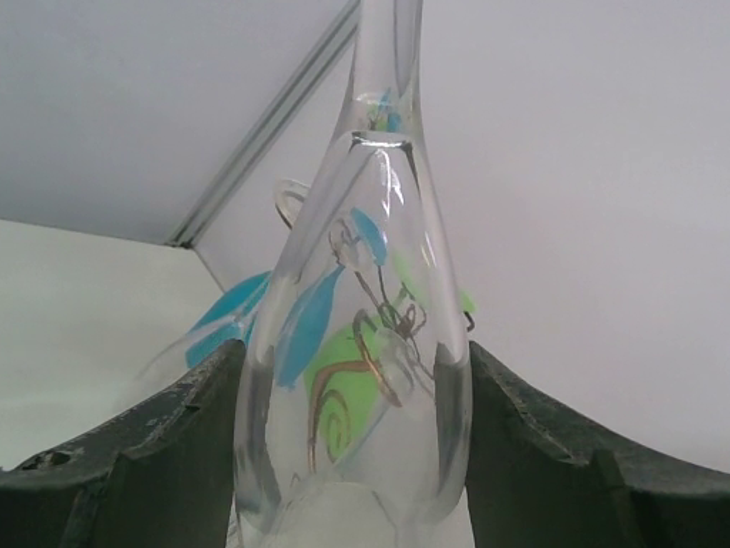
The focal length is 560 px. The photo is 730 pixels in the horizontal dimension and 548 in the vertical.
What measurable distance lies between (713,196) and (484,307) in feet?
0.940

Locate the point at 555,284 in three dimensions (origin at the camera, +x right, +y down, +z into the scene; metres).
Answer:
(0.235, 0.013, 0.689)

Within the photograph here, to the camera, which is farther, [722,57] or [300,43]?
[300,43]

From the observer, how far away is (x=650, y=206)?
638mm

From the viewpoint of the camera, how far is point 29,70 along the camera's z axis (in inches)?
24.81

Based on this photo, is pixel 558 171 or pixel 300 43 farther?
pixel 300 43

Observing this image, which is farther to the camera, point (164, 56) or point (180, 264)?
point (180, 264)

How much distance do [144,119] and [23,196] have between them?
0.190 m

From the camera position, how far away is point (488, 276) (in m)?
0.730

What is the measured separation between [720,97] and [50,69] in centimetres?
75.4

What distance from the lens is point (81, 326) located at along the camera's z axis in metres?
0.624

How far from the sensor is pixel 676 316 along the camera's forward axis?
62.1cm

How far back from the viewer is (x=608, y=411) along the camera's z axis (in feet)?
2.137

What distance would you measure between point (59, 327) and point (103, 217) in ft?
0.976

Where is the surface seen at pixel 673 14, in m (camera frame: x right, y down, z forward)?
(0.349, -0.292, 0.634)

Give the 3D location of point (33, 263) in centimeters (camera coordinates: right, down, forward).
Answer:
(-39.1, -1.3, 64.8)

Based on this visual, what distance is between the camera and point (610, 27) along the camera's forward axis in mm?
667

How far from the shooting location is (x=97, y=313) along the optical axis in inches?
25.99

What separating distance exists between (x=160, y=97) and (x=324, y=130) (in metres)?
0.246

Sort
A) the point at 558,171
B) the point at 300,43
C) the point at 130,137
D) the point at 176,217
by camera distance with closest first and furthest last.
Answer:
1. the point at 558,171
2. the point at 130,137
3. the point at 300,43
4. the point at 176,217

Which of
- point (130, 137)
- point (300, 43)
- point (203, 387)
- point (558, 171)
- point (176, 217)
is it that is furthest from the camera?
point (176, 217)

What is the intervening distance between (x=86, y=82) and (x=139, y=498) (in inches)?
29.07

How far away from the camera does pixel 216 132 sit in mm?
870
